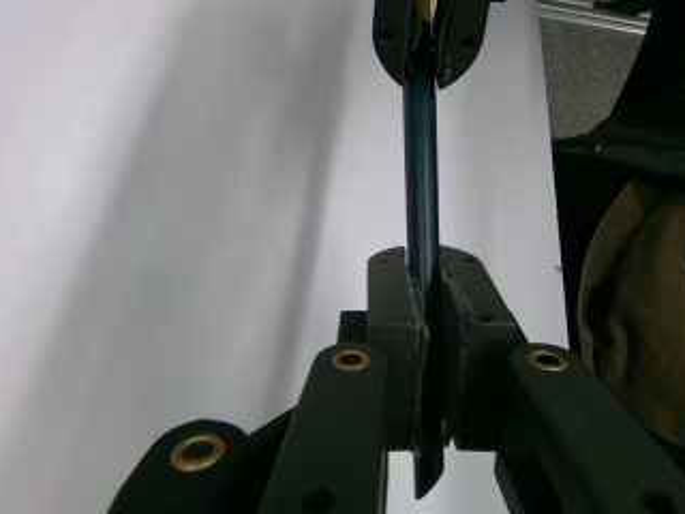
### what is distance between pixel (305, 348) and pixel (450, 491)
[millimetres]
About 71 mm

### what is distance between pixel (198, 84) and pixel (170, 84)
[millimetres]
About 13 mm

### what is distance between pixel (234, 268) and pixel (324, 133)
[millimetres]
About 76 mm

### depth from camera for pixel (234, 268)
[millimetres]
About 187 mm

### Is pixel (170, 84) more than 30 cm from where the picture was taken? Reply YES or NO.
NO

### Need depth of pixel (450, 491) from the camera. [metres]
About 0.154 m

